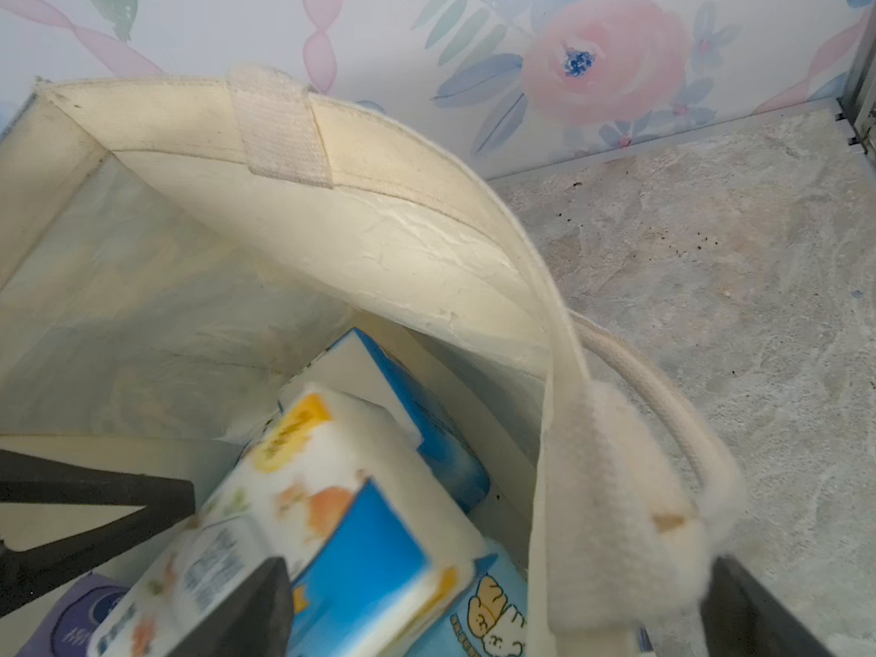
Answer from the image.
Before approaching the bag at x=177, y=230, the arm must first move 162 mm to the left and 10 mm up.
The approach depth from the fingertips to the bag is about 166 mm.
